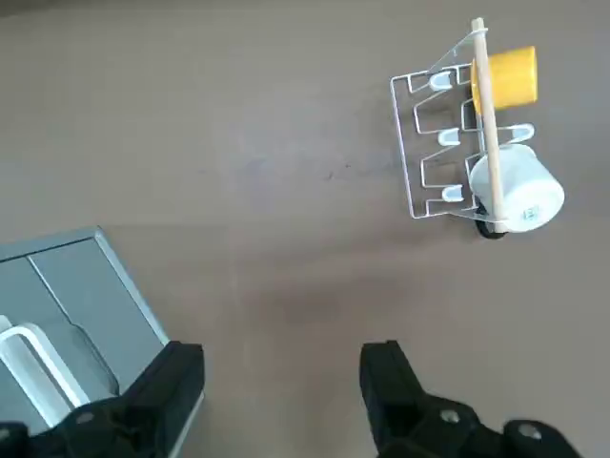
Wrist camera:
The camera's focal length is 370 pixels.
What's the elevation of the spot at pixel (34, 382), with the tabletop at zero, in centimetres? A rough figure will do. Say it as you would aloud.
Twenty-six centimetres.
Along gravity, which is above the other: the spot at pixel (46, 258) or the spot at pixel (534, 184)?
The spot at pixel (534, 184).
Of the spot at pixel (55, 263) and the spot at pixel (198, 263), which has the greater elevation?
The spot at pixel (55, 263).
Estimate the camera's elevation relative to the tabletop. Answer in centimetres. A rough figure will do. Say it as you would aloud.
Sixty-one centimetres.
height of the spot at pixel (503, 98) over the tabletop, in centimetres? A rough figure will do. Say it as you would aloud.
Fourteen centimetres.
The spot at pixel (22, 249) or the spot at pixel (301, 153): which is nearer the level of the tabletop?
The spot at pixel (301, 153).
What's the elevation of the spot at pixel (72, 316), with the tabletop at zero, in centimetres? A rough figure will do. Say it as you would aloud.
Sixteen centimetres.
